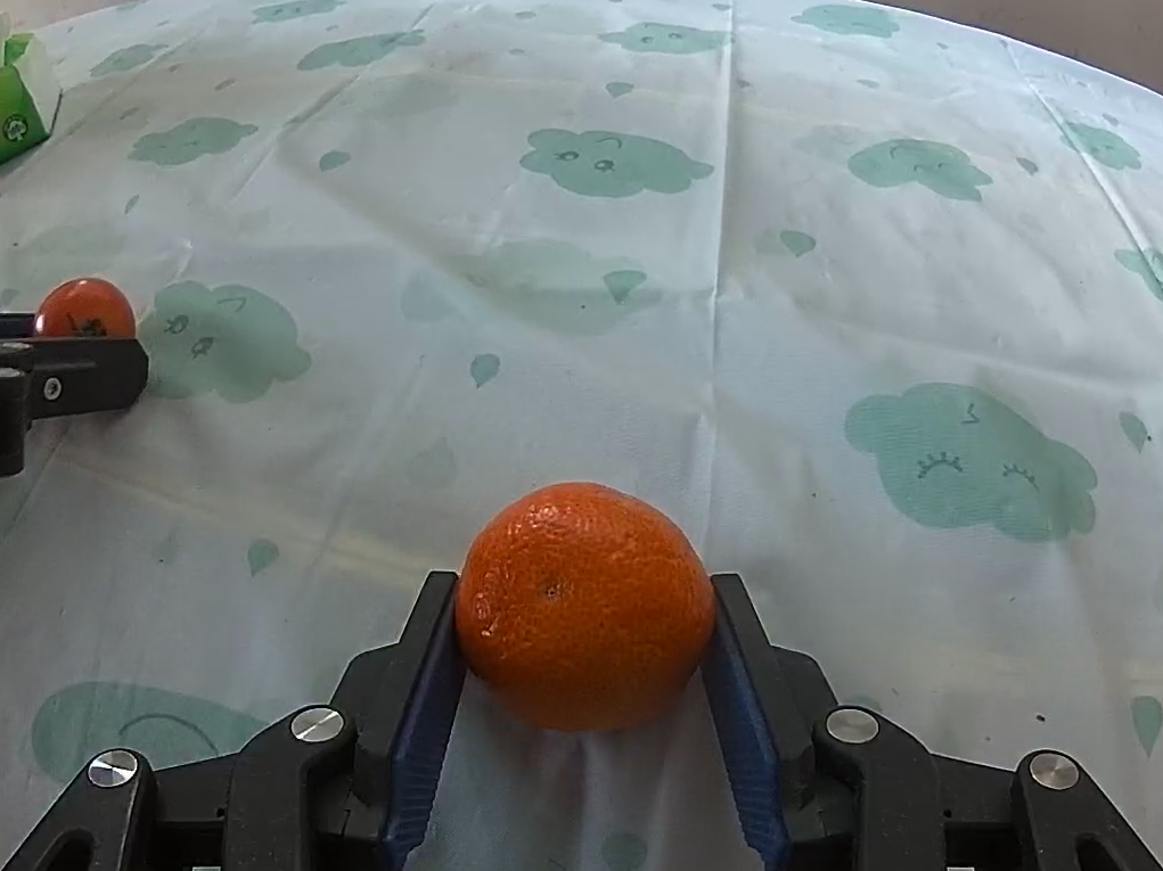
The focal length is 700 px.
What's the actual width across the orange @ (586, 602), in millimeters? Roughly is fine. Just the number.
38

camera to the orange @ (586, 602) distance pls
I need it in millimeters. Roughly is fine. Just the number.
96

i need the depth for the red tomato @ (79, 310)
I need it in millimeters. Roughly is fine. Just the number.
149

